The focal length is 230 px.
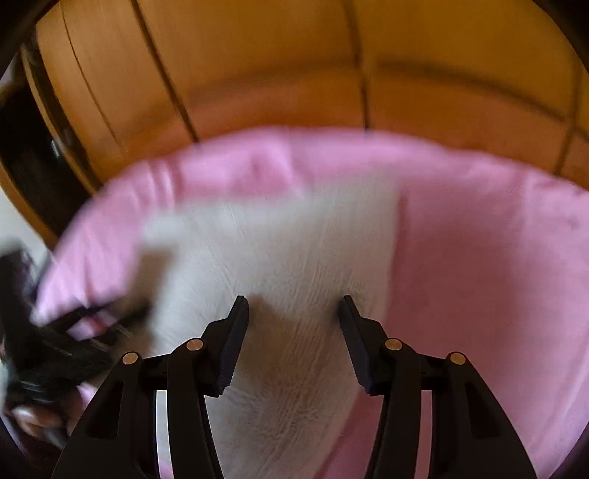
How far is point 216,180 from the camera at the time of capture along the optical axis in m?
0.339

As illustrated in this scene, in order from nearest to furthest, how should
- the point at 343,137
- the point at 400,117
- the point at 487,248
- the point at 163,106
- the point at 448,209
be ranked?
1. the point at 487,248
2. the point at 448,209
3. the point at 400,117
4. the point at 343,137
5. the point at 163,106

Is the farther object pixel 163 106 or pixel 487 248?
pixel 163 106

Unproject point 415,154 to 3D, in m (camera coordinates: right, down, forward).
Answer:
(0.173, -0.134, 0.277)

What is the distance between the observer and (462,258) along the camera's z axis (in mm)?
162

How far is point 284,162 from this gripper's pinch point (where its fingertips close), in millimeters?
235

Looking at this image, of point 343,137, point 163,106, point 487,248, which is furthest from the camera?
point 163,106

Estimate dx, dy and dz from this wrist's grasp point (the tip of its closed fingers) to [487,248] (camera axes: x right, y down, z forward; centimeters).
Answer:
(18.3, -3.6, 3.1)

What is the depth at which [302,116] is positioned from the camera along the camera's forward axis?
0.324 meters

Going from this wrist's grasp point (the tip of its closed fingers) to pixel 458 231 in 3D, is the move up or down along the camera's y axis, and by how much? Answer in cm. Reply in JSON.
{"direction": "up", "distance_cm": 5.2}

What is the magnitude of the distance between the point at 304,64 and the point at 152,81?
35.6 centimetres

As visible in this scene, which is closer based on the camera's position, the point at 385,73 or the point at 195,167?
the point at 385,73

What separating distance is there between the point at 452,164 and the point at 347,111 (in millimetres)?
173

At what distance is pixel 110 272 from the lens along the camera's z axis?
287 mm

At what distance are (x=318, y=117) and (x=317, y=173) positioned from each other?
109mm

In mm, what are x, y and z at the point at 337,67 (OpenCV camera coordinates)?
(59, -249, 241)

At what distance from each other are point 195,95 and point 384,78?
347 millimetres

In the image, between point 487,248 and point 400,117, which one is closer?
point 487,248

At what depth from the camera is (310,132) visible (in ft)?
1.120

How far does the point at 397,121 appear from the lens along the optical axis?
0.885 feet

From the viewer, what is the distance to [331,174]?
0.935 ft

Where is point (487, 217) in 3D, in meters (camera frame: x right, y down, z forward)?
(0.212, -0.033, 0.184)

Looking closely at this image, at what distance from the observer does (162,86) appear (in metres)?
0.340

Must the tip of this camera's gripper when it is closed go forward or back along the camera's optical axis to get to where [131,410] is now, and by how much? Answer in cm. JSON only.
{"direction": "back", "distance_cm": 8.6}

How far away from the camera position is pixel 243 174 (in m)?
0.327

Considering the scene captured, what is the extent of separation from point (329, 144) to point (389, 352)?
0.307m

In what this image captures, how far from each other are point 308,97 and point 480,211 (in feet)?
0.936
